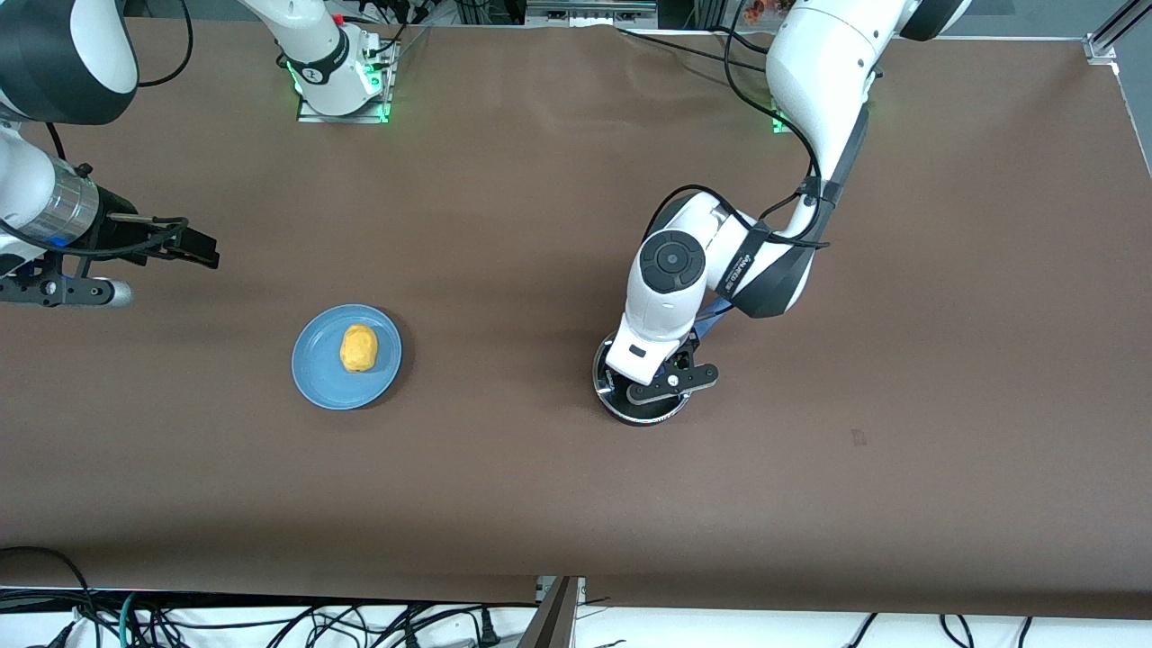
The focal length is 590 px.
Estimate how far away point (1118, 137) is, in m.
1.255
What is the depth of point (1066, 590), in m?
0.964
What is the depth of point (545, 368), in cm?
108.5
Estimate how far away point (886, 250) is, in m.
1.158
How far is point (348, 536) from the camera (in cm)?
98.8
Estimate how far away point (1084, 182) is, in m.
1.214
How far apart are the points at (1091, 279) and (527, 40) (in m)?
1.249
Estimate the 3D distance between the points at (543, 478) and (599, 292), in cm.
36.1
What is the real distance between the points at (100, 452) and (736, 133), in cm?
135.2
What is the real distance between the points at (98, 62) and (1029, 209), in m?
1.484
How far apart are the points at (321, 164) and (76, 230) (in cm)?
71.5
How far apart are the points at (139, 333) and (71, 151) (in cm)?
46.7
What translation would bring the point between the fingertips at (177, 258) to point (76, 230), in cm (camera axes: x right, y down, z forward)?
3.0, -0.6, -18.6
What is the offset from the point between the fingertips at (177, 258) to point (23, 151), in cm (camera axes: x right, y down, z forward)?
3.1, -6.5, -23.8
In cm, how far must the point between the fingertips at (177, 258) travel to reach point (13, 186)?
25.7
